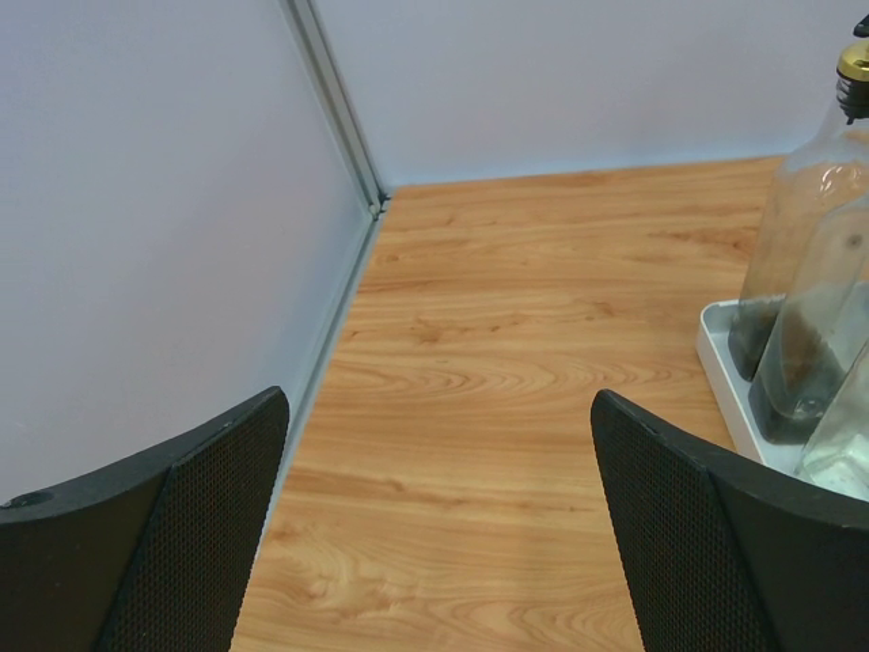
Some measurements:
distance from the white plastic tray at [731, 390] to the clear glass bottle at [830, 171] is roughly 0.176 m
